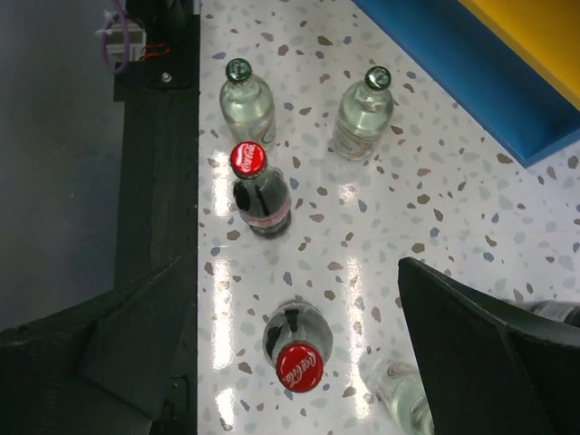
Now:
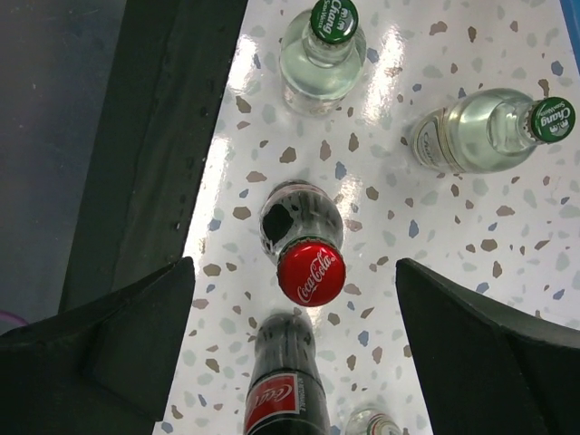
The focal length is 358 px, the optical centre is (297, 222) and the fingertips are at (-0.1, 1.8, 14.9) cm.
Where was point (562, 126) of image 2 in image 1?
[384, 78]
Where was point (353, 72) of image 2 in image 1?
[267, 100]
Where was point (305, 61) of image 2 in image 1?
[238, 106]
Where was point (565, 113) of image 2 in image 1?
[383, 72]
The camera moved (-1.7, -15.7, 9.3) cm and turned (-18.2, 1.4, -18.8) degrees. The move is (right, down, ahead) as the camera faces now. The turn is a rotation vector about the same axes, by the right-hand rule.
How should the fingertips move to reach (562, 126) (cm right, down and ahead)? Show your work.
Same point in image 1: (384, 78)
Lens distortion: small
Corrected for the turn = (384, 78) rotated by (18.2, -1.4, 18.8) degrees = (461, -30)
Disparity in y = -30 - 126 = -156 px
Pixels from centre = -30 - 222 = -252 px
Depth = (focal length * move down - pixels from centre * move ahead) / disparity = (358 * (-15.7) - (-252) * 9.3) / (-156) = (-5620.6 - (-2343.6)) / (-156) = -3277 / (-156) = 21.0 cm
Right of the camera: about 15.8 cm
Down from the camera: about -5.8 cm
Offset = (right, down, depth) - fingertips = (15.8, -5.8, 21.0) - (-0.1, 1.8, 14.9) = (15.9, -7.6, 6.1) cm
Between the fingers? no
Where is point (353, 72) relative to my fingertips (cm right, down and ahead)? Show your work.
Same point in image 1: (267, 100)
Lens distortion: small
Corrected for the turn = (267, 100) rotated by (18.2, -1.4, 18.8) degrees = (322, -52)
Disparity in y = -52 - 72 = -124 px
Pixels from centre = -52 - 222 = -274 px
Depth = (focal length * move down - pixels from centre * move ahead) / disparity = (358 * (-15.7) - (-274) * 9.3) / (-124) = (-5620.6 - (-2548.2)) / (-124) = -3072.4 / (-124) = 24.8 cm
Right of the camera: about 4.0 cm
Down from the camera: about -10.5 cm
Offset = (right, down, depth) - fingertips = (4.0, -10.5, 24.8) - (-0.1, 1.8, 14.9) = (4.1, -12.3, 9.9) cm
Between the fingers? no
